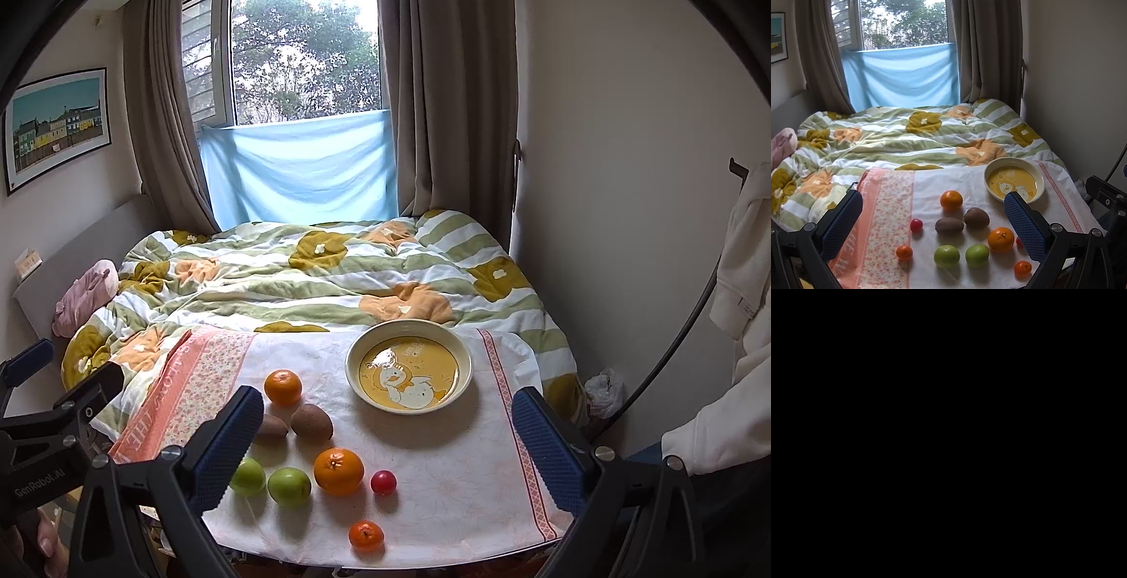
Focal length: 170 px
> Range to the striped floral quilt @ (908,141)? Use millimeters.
about 982 millimetres
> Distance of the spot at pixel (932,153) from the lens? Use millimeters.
about 894 millimetres
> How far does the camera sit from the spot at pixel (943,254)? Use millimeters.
about 270 millimetres
